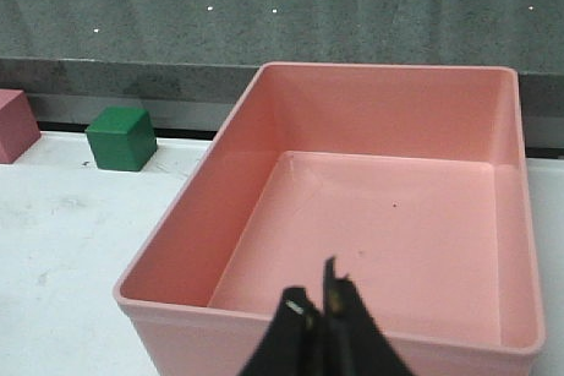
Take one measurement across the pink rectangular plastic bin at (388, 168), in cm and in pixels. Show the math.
True size ≈ 23.4 cm
Edges: (169, 210), (534, 261)
Apparent size = √((534 - 169)² + (261 - 210)²) = 369 px
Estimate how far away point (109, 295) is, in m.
0.490
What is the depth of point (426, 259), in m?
0.491
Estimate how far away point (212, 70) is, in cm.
61.8
